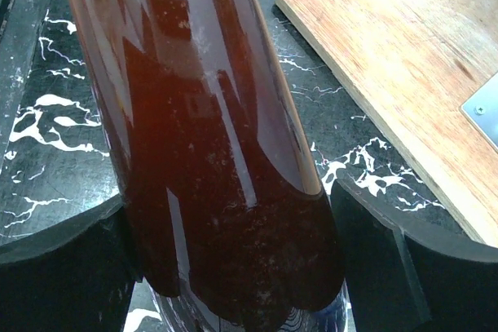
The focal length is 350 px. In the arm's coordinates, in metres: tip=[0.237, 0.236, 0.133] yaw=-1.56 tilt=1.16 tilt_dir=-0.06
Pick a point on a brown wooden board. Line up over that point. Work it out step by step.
Brown wooden board: pixel (415, 14)
Where the gripper would land: (244, 185)
Gap right in the image: about 0.171 m
Gap up in the image: about 0.173 m
Image right, in the arm's axes = (cos(yaw), sin(yaw)) = (cos(-1.56), sin(-1.56)) = (0.011, -1.000)
Image up, in the arm's axes = (-sin(yaw), cos(yaw)) = (1.000, 0.011)
Move = gap right * image right + gap up * image up = 0.171 * (0.011, -1.000) + 0.173 * (1.000, 0.011) = (0.175, -0.169) m
Target = tip + move = (0.237, 0.236) + (0.175, -0.169) = (0.412, 0.067) m
Length of the move = sqrt(0.175^2 + (-0.169)^2) = 0.243 m
Lined up already (within 0.02 m)? 0.243 >= 0.02, so no
